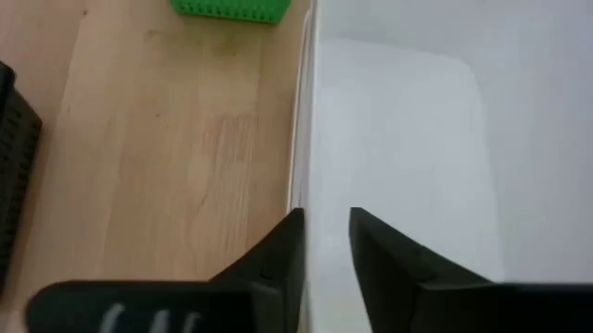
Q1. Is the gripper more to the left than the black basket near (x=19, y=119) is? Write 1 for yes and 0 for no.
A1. 0

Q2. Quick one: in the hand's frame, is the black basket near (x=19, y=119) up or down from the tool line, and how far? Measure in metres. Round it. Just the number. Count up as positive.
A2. 0.02

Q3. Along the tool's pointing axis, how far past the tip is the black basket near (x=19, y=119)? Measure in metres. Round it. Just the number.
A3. 0.07

